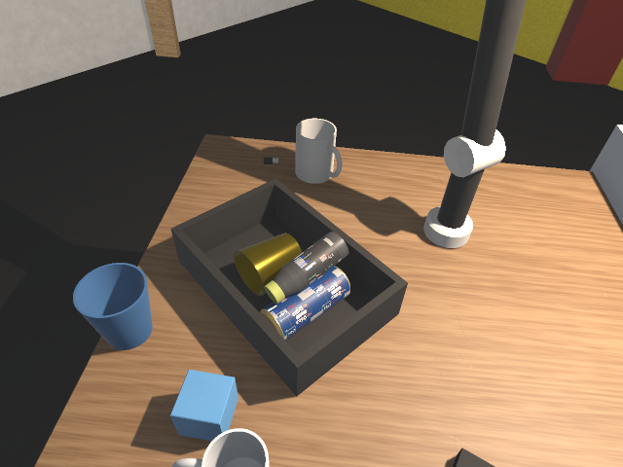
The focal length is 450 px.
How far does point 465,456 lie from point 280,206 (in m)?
0.469

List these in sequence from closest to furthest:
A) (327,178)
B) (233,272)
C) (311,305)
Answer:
(311,305) → (233,272) → (327,178)

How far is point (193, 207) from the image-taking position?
0.825m

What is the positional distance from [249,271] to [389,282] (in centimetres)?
21.9

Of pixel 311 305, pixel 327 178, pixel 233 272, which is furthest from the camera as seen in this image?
pixel 327 178

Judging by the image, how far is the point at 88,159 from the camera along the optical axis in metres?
2.319

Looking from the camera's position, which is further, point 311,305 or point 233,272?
point 233,272

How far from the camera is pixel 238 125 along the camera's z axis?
102.55 inches

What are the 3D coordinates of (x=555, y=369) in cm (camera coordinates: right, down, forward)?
(34.0, 18.9, 61.6)

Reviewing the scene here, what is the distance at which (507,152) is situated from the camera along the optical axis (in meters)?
2.510

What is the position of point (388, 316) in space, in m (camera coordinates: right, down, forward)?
(0.113, 0.121, 0.647)

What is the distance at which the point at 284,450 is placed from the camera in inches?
20.81

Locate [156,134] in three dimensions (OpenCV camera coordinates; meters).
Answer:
(-0.863, -0.549, 2.501)

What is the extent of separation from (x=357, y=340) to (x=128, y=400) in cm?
30.3

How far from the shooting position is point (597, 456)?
0.534 meters

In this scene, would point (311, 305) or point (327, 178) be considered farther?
point (327, 178)

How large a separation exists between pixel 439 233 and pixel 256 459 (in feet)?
1.488

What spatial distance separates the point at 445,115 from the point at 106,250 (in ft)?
6.823

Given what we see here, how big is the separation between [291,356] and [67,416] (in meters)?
0.284

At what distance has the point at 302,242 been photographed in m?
0.767

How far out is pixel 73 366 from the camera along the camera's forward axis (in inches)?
59.30

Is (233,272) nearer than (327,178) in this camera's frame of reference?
Yes

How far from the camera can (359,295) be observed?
27.23 inches
